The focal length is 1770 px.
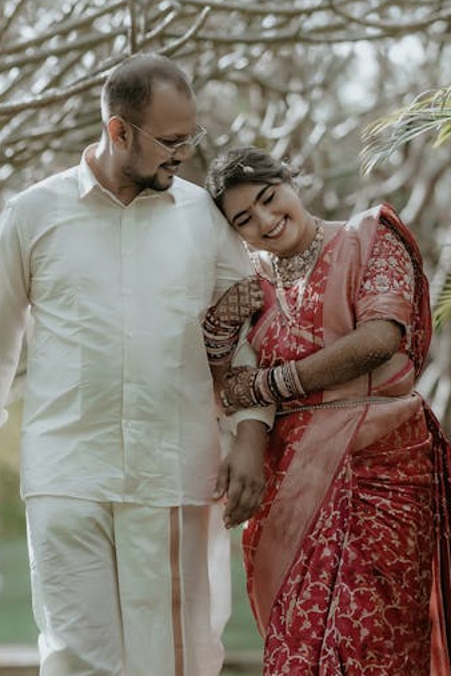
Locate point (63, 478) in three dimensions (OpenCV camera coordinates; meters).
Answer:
(-0.40, 0.34, 4.39)

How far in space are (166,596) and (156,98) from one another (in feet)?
4.07

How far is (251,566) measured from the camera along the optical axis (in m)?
4.59

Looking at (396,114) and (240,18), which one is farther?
(240,18)

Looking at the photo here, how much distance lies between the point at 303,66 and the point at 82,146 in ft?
6.29

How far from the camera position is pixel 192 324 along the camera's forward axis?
14.9ft

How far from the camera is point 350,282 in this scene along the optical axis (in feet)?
14.6

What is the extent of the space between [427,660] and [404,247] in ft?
3.41

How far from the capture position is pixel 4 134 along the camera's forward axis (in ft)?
21.9

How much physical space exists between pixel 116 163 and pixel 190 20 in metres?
3.21

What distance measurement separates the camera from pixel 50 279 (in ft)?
14.7

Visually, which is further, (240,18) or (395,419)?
(240,18)

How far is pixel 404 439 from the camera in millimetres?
4474

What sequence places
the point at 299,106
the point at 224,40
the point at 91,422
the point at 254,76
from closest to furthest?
the point at 91,422 → the point at 224,40 → the point at 254,76 → the point at 299,106

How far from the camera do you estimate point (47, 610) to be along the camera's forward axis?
14.4 feet

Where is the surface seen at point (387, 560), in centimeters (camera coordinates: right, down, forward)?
(40, 54, 440)

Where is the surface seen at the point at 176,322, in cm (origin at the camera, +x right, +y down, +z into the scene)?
(-12, -4, 450)

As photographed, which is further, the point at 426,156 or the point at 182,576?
the point at 426,156

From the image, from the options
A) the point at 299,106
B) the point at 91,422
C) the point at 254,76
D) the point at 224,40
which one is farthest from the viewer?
the point at 299,106

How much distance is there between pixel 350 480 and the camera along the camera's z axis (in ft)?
14.5

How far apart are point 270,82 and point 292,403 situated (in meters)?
3.79

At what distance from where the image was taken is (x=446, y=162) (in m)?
9.30

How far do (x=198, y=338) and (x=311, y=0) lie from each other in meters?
2.66
